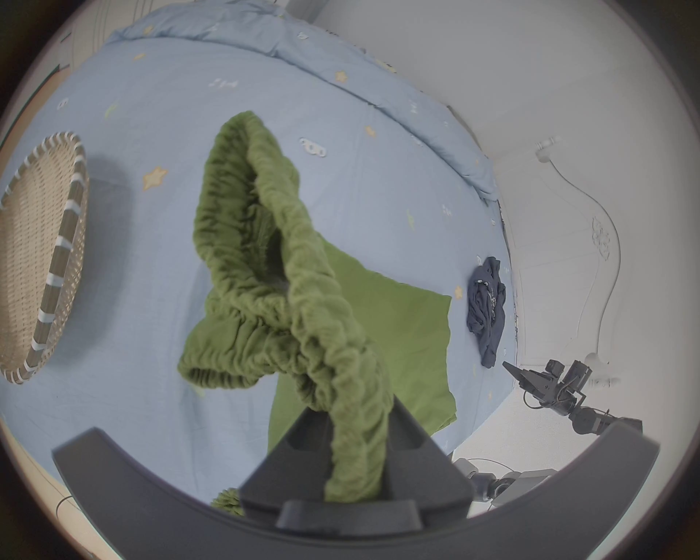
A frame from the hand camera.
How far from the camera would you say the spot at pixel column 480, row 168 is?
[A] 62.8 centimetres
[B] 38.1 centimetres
A
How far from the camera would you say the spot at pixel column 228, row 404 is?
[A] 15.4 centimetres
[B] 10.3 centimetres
A
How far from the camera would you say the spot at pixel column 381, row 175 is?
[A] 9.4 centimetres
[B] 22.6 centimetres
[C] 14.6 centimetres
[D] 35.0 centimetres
D
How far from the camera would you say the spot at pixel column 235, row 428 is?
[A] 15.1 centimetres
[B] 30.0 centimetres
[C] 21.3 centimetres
A
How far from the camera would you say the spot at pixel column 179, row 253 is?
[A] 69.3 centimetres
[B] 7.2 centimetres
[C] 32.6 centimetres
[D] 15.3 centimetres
D
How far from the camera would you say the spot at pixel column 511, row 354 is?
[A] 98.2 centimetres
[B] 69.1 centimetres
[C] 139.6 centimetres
B
